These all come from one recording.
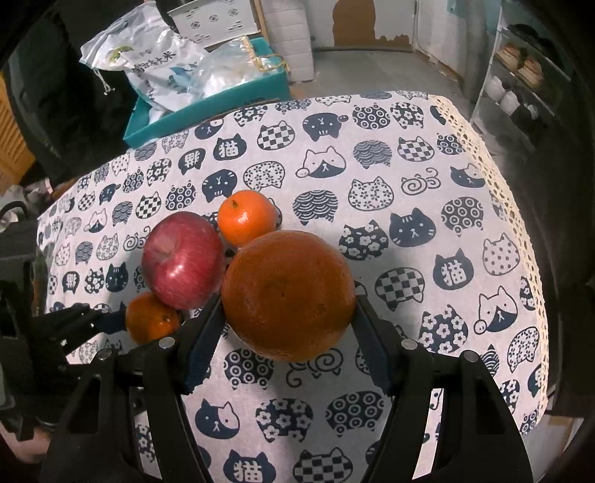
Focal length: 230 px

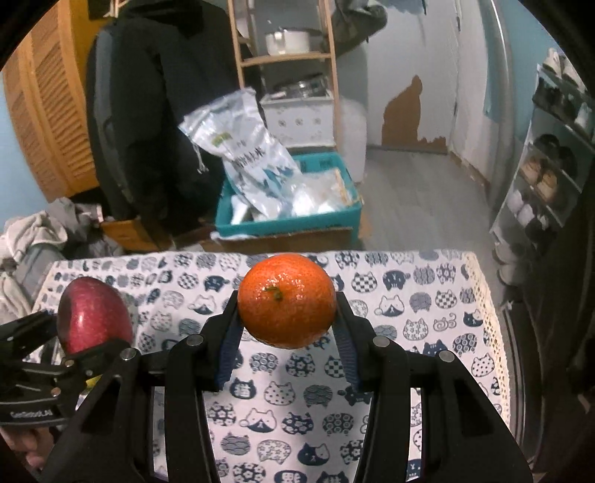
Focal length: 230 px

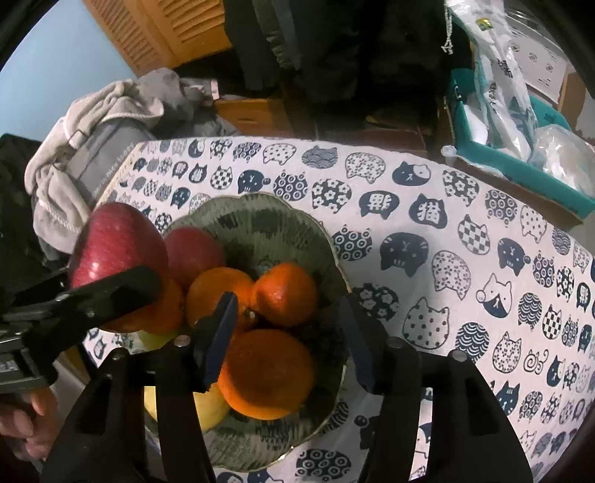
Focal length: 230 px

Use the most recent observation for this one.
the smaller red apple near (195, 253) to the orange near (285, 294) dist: 8.8 cm.
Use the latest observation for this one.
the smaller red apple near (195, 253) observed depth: 18.6 cm.
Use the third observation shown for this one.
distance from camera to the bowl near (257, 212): 25.2 cm.
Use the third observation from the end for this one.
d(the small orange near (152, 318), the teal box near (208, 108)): 36.7 cm.
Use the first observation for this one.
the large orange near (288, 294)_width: 6.2 cm.
